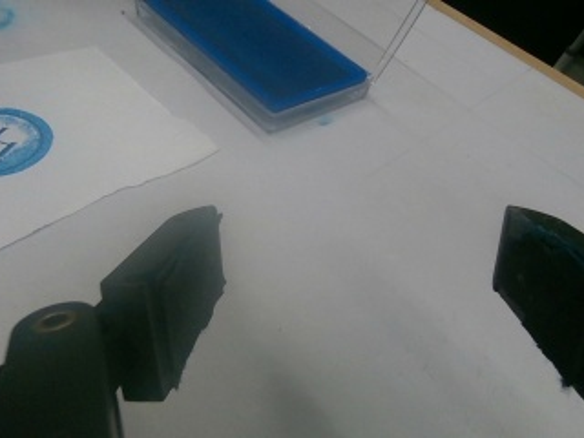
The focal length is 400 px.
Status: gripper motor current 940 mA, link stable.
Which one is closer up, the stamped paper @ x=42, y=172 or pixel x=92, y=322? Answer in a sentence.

Between the stamped paper @ x=42, y=172 and pixel x=92, y=322, the lens is nearest to pixel x=92, y=322.

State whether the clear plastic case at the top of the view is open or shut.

Open

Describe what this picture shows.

Two dark gripper fingers reach over a white tabletop with a blue ink pad in a clear plastic case and a torn piece of white paper bearing a round blue stamp mark.

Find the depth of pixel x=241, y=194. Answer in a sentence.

From the lens, pixel x=241, y=194 is about 7.4 in away.

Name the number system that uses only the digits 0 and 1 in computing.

Binary

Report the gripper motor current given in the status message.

940 mA

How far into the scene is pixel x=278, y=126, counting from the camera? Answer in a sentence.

From the viewpoint of this photo, pixel x=278, y=126 is 8.7 in away.

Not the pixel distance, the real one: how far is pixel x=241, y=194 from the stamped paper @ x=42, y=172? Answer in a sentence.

The 3D distance between pixel x=241, y=194 and the stamped paper @ x=42, y=172 comes to 3.2 in.

